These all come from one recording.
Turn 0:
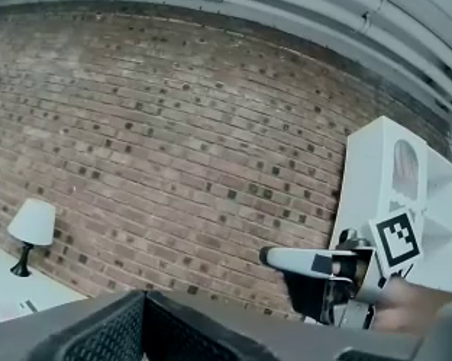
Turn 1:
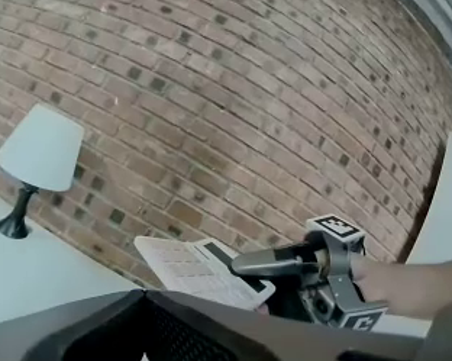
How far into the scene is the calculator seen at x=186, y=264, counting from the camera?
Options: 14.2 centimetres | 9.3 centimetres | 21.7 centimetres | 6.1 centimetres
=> 21.7 centimetres
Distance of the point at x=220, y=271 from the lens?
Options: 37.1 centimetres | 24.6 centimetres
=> 24.6 centimetres
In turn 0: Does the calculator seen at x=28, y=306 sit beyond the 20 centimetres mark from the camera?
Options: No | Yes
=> Yes
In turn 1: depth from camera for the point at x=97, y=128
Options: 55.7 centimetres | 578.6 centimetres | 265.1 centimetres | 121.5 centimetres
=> 55.7 centimetres
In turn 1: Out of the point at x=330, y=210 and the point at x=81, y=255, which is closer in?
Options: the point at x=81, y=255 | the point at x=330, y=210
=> the point at x=81, y=255
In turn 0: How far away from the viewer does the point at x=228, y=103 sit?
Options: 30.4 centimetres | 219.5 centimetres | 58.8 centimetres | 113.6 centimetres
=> 113.6 centimetres
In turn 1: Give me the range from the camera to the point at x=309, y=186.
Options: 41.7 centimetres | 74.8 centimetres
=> 74.8 centimetres
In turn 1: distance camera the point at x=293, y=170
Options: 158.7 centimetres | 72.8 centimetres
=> 72.8 centimetres
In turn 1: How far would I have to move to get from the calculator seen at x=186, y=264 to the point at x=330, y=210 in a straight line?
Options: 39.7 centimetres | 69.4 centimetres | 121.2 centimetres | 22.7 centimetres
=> 69.4 centimetres
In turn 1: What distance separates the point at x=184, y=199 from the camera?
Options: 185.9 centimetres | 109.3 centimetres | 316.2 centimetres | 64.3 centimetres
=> 64.3 centimetres
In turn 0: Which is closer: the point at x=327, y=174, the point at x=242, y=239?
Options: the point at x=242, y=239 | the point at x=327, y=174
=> the point at x=242, y=239
